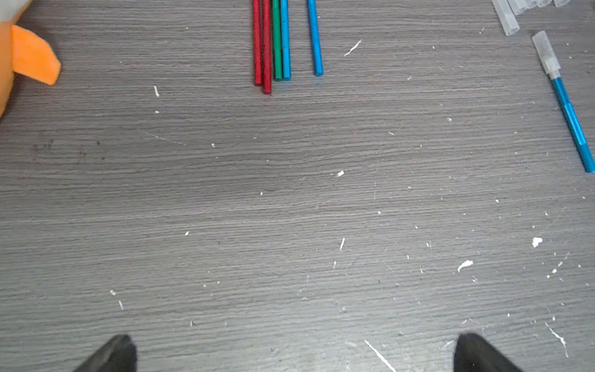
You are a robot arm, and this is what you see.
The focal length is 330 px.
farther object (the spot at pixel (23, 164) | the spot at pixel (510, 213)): the spot at pixel (510, 213)
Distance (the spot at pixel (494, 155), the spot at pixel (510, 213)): 5.2 cm
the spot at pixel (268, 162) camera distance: 29.1 cm
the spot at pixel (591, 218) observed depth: 32.6 cm
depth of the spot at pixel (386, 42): 32.4 cm
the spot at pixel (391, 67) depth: 32.1 cm
